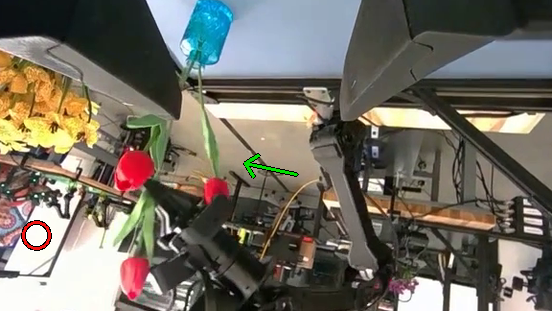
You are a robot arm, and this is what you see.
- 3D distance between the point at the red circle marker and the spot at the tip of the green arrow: 253cm
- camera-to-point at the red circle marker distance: 361cm
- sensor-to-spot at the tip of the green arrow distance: 403cm
